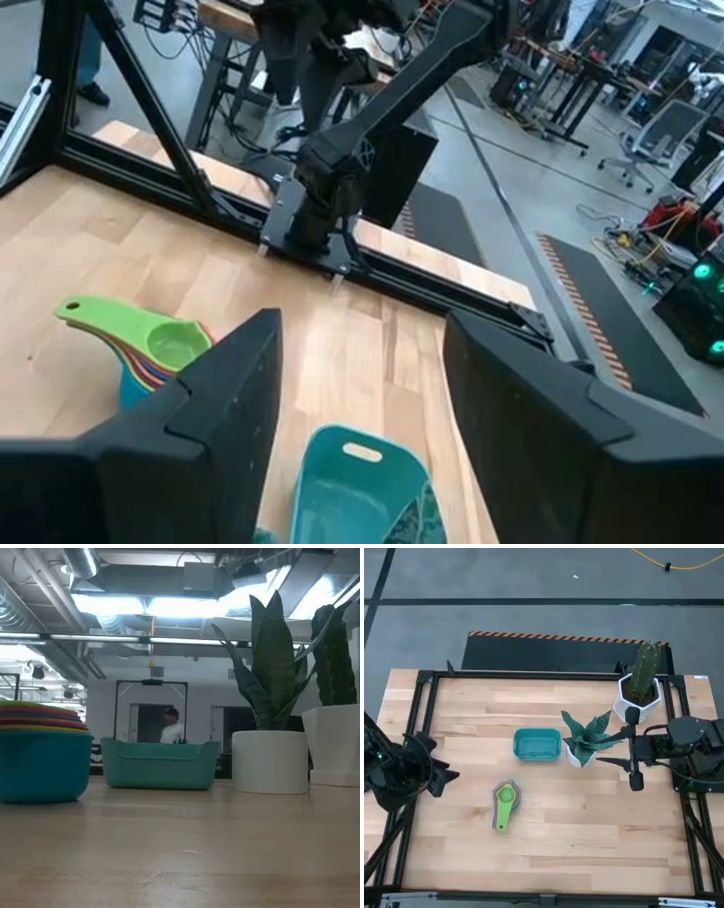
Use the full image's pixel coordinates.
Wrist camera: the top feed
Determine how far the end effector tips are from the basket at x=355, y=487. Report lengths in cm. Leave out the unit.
38.1

